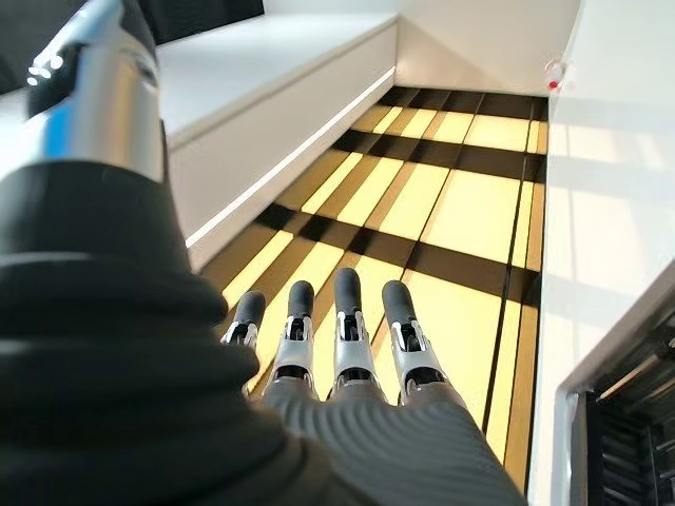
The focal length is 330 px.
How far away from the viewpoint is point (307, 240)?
3.305 feet

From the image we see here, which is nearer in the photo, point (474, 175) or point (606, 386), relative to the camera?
point (606, 386)

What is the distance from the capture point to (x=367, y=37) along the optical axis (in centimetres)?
136.8

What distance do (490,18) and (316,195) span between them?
44.69 inches

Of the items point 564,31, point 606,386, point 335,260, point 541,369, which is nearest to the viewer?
point 606,386

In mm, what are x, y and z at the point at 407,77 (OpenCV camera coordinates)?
(477, -822, 1743)

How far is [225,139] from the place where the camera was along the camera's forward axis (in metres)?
0.819

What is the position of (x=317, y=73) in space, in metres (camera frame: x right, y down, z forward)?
(0.004, -0.543, 1.116)

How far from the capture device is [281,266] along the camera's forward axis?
93.8 centimetres

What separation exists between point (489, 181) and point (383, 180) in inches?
13.75

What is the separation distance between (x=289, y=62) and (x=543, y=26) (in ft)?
3.628

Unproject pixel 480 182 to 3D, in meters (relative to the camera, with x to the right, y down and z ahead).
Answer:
(0.552, -0.173, 1.121)

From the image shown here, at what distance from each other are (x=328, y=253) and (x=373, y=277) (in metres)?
0.157

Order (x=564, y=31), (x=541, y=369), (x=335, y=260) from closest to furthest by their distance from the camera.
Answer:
(x=541, y=369)
(x=335, y=260)
(x=564, y=31)

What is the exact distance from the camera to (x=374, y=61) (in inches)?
58.81

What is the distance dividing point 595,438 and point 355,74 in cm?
132.6

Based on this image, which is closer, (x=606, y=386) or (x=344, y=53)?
(x=606, y=386)

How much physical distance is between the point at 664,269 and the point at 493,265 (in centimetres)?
50.5

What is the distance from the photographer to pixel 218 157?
2.673 ft

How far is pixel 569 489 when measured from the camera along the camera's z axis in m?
0.401

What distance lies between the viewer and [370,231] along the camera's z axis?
944 mm

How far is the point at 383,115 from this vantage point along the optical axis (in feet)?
5.126
